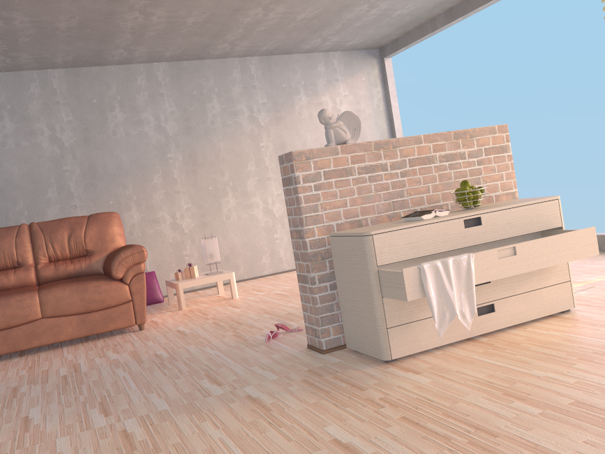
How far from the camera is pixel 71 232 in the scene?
5.23 m

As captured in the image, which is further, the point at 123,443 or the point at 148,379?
the point at 148,379

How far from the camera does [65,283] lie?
464 centimetres

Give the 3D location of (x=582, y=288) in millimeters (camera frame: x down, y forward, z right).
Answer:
(372, 3813, 1710)

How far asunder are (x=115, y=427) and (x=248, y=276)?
4.34 meters

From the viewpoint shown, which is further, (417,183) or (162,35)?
(162,35)

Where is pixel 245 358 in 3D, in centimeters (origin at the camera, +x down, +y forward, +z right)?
(71, 337, -31)

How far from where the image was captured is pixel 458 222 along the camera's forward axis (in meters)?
3.00

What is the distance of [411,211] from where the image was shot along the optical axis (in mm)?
3433

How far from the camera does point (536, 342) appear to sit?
2828 millimetres

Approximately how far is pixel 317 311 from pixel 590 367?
1.31 m

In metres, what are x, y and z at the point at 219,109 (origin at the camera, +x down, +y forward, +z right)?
(-1.30, 6.78, -0.92)

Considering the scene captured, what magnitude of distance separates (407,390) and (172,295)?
12.6ft

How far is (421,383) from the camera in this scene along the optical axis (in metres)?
2.52

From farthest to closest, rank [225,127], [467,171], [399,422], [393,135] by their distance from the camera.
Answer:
[393,135]
[225,127]
[467,171]
[399,422]

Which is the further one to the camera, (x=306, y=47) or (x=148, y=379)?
(x=306, y=47)

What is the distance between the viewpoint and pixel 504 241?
3280 millimetres

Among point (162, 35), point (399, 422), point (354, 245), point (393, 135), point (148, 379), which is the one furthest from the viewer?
point (393, 135)

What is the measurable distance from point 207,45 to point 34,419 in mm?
4274

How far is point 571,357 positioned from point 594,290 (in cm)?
132

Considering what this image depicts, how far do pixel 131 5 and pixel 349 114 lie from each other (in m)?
2.33

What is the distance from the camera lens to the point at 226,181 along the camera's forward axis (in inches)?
268

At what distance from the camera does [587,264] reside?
459cm
